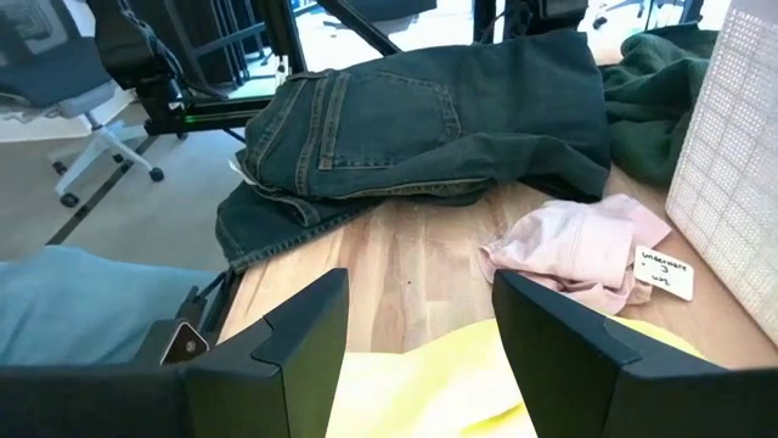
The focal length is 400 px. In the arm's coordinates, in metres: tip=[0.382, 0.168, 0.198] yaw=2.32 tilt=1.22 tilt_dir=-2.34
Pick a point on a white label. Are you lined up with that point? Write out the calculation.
White label: pixel (663, 270)
Spot straight below the gripper: below the image
Offset right in the image ~ 0.198 m
Offset up in the image ~ 0.152 m
Image right, in the arm's axes = (cos(yaw), sin(yaw)) = (cos(2.32), sin(2.32)) = (-0.681, 0.732)
Image up, in the arm's axes = (-sin(yaw), cos(yaw)) = (-0.732, -0.681)
Move = offset right * image right + offset up * image up = 0.198 * (-0.681, 0.732) + 0.152 * (-0.732, -0.681) = (-0.246, 0.041) m
Target = tip + move = (0.382, 0.168) + (-0.246, 0.041) = (0.136, 0.209) m
Distance to move = sqrt((-0.246)**2 + 0.041**2) = 0.249 m
Lined up (within 0.02 m)? 0.249 >= 0.02, so no
